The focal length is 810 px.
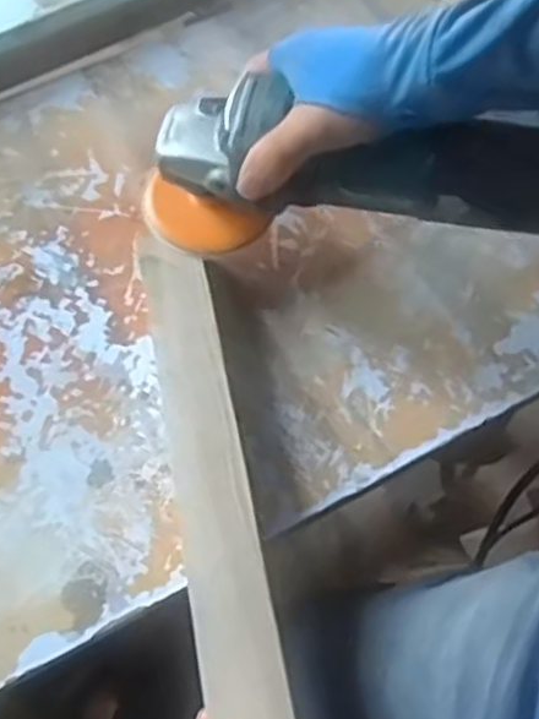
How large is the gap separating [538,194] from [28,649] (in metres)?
0.393

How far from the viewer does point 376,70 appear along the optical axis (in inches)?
16.51

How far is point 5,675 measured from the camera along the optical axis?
1.517 feet

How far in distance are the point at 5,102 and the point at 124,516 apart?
385 mm

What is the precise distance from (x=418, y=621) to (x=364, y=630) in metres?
0.036

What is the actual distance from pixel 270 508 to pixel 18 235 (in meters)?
0.283

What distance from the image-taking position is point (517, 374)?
1.829 feet

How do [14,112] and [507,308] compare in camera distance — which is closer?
[507,308]

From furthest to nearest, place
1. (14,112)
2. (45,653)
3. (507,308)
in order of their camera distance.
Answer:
(14,112), (507,308), (45,653)

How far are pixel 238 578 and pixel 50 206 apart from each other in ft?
1.087

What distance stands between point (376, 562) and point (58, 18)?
87.4 centimetres

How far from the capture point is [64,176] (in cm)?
63.1

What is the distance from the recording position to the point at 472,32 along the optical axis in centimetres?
39.9

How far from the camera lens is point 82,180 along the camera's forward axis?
629mm

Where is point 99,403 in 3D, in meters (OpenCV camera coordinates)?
(-0.116, 0.029, 0.542)

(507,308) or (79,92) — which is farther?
(79,92)

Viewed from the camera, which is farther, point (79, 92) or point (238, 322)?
point (79, 92)

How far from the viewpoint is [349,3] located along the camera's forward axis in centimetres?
72.9

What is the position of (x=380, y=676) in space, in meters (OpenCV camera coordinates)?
(0.064, 0.185, 0.484)

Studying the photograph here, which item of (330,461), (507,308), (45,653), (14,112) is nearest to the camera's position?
(45,653)

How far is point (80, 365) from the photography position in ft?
1.816

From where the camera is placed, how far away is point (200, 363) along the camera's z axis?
50.5 cm

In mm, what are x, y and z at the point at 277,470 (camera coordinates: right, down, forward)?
(4, 71, 521)
